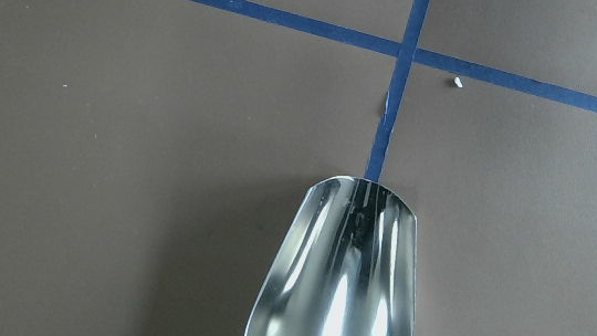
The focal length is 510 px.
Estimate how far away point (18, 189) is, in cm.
34.0
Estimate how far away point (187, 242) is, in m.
0.338
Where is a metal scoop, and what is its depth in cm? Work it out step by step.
Pixel: (331, 321)
Opposite edges: (265, 281), (414, 284)
Apparent size = √((414 − 265)² + (284 − 281)²) = 149 px
Actual size ≈ 9.2 cm
Distance = focal length × actual size / apparent size = 510 × 9.2 / 149 = 31.5 cm
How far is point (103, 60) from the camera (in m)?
0.343
